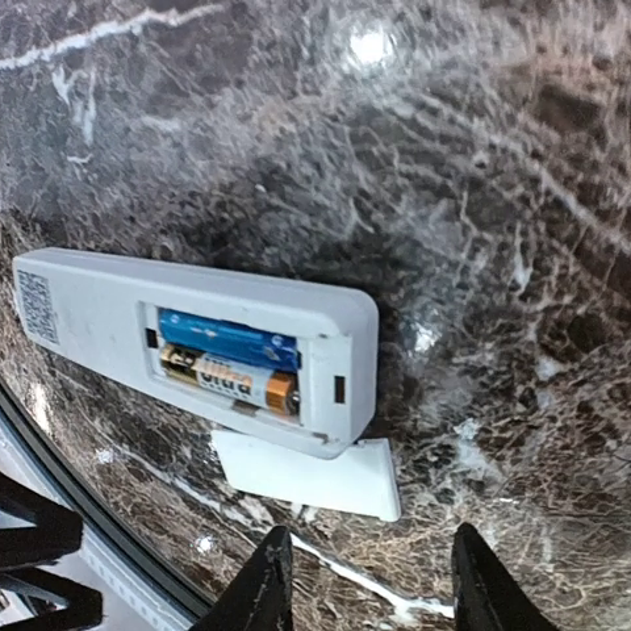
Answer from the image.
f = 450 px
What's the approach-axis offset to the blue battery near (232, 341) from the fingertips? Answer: about 2.5 cm
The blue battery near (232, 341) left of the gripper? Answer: yes
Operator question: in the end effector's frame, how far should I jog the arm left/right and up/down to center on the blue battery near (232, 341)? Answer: left by 3.2 cm and up by 4.0 cm
